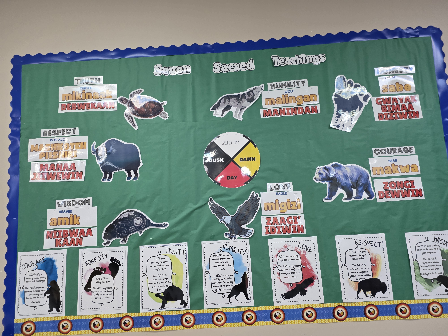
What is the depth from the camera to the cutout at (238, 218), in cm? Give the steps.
Opposite edges: (207, 203), (260, 203)
True size across the view ≈ 23.7 cm
Apparent size = 260 - 207 = 53 px
Focal length ≈ 300 px
Depth = focal length · true size / apparent size = 300 · 23.7 / 53 = 134.2 cm
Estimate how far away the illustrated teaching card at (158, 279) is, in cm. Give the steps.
Opposite edges: (164, 244), (164, 310)
True size across the view ≈ 29.1 cm
Apparent size = 310 - 244 = 66 px
Depth = focal length · true size / apparent size = 300 · 29.1 / 66 = 132.3 cm
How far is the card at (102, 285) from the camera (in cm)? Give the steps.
Opposite edges: (102, 247), (102, 313)
True size across the view ≈ 29.1 cm
Apparent size = 313 - 247 = 66 px
Depth = focal length · true size / apparent size = 300 · 29.1 / 66 = 132.3 cm
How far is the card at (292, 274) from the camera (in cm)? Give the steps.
Opposite edges: (295, 237), (295, 304)
True size across the view ≈ 29.3 cm
Apparent size = 304 - 237 = 67 px
Depth = focal length · true size / apparent size = 300 · 29.3 / 67 = 131.2 cm
